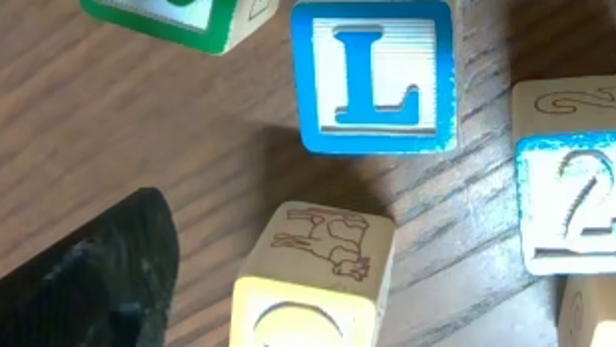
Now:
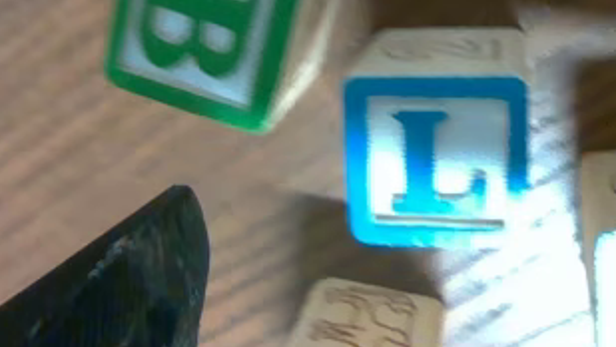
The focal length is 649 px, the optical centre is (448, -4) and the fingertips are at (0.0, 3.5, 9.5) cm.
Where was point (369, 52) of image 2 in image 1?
out of view
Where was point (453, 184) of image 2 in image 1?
[390, 97]
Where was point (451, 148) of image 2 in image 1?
[388, 66]
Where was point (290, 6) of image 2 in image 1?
out of view
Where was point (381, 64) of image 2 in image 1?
out of view
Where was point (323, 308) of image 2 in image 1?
[284, 223]
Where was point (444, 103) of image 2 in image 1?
[380, 24]
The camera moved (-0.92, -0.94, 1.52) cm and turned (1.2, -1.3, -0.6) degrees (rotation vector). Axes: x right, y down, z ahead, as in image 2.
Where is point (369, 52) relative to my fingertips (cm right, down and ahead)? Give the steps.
Match in image 1: out of view, so can't triangulate
Depth ≈ 11.5 cm
Right of the camera = (x − centre x) × depth / focal length = (369 − 448) × 11.5 / 649 = -1.4 cm
Down from the camera = (y − centre y) × depth / focal length = (52 − (-4)) × 11.5 / 649 = 1.0 cm
Offset = (right, down, depth) − fingertips = (-1.4, 1.0, 11.5) − (0.0, 3.5, 9.5) = (-1.4, -2.5, 2.0) cm
If I closed now, would that point be between the fingertips? no
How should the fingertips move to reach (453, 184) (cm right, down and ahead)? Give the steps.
Match in image 1: (390, 97)
Lens distortion: small
Without the rotation = (390, 97) rotated by (-1.2, 1.3, 0.6) degrees = (404, 110)
Parallax in y = 110 − 184 = -74 px
Pixels from centre = 110 − (-4) = 114 px
Depth = (focal length × move down − pixels from centre × move ahead) / parallax = (649 × (-0.94) − 114 × 1.52) / (-74) = (-610.06 − 173.28) / (-74) = -783.34 / (-74) = 10.6 cm
Right of the camera = (x − centre x) × depth / focal length = (453 − 448) × 10.6 / 649 = 0.1 cm
Down from the camera = (y − centre y) × depth / focal length = (184 − (-4)) × 10.6 / 649 = 3.1 cm
Offset = (right, down, depth) − fingertips = (0.1, 3.1, 10.6) − (0.0, 3.5, 9.5) = (0.1, -0.4, 1.1) cm
If I closed now, would that point be between the fingertips? maybe
